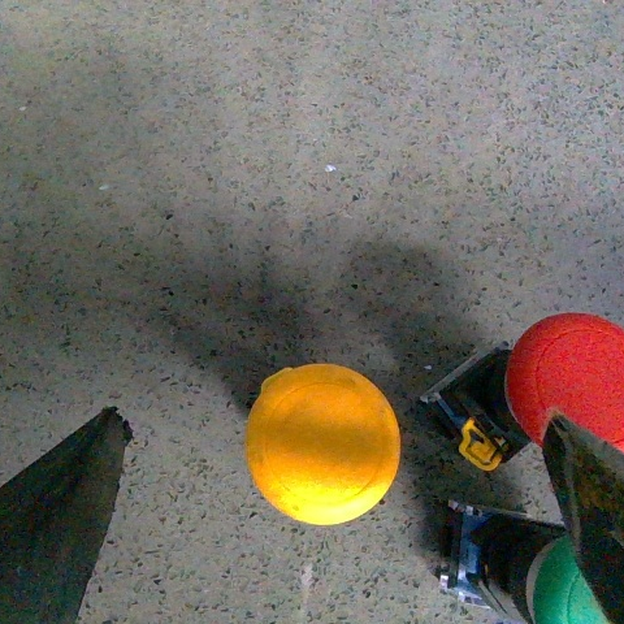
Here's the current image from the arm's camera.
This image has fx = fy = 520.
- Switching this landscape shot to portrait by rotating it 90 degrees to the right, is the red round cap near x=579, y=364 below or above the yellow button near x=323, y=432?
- below
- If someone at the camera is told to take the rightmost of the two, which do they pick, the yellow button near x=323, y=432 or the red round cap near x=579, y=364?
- the red round cap
